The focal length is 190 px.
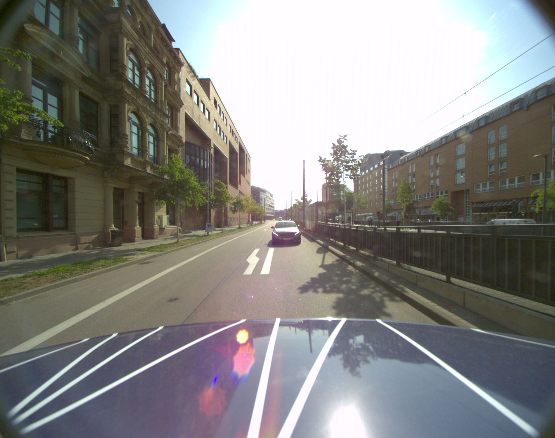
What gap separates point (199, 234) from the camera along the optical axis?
19900 millimetres

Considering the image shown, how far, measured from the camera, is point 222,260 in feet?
27.4

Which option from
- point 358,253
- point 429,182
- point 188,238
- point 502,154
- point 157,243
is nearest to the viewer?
point 358,253

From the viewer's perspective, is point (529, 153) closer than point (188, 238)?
No

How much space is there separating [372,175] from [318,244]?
74.5m

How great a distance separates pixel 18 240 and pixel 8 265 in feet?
3.28

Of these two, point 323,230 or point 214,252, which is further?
point 323,230

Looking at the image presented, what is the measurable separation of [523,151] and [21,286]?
48.8 m

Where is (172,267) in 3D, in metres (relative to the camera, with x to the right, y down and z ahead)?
(-4.03, 1.76, 7.38)

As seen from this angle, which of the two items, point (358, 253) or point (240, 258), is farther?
point (240, 258)

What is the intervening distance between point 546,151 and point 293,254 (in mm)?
39264

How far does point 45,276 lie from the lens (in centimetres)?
584

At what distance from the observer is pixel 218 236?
62.0 feet

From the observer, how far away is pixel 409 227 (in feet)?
73.1

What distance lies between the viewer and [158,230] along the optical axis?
15.1m

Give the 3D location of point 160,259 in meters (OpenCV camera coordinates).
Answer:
(-5.54, 1.81, 9.11)

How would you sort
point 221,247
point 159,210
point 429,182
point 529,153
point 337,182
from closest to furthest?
point 337,182, point 221,247, point 159,210, point 529,153, point 429,182

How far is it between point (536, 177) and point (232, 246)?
137ft

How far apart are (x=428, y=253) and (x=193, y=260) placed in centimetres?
830

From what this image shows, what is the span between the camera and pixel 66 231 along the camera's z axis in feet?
30.4

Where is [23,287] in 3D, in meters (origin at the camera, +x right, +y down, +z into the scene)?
(-6.66, 1.74, 5.08)

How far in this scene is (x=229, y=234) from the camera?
21878 millimetres

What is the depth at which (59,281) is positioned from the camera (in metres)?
5.58
